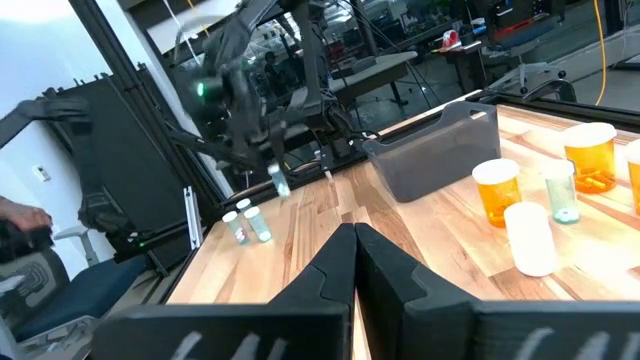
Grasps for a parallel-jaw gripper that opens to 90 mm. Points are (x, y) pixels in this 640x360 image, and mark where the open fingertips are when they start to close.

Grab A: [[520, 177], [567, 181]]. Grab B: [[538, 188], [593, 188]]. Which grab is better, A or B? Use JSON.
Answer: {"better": "B", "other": "finger_hits_object"}

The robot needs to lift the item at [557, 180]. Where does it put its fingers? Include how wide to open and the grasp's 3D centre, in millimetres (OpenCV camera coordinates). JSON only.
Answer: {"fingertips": [[534, 196], [592, 191]], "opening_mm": 48, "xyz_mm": [235, 14, 322]}

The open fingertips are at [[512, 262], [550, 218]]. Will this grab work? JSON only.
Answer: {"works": true}

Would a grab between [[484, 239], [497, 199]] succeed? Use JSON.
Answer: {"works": false, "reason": "misses"}

